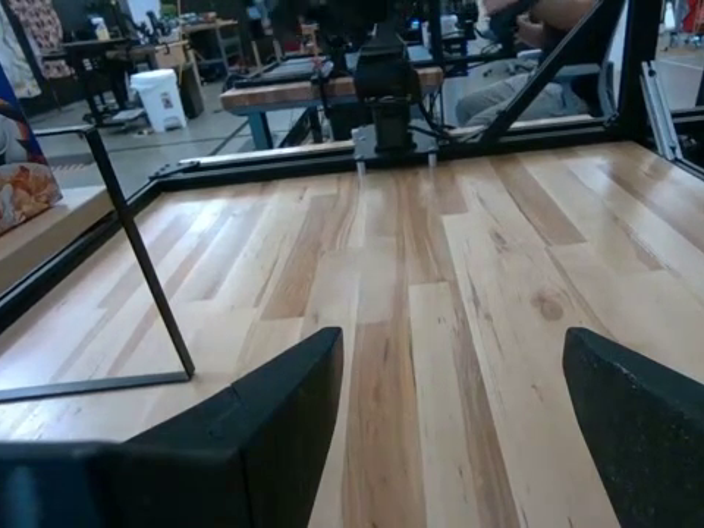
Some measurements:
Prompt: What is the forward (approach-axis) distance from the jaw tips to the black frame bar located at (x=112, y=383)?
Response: Around 19.7 cm forward.

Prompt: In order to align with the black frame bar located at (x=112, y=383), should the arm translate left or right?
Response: For the black frame bar located at (x=112, y=383), it's left.

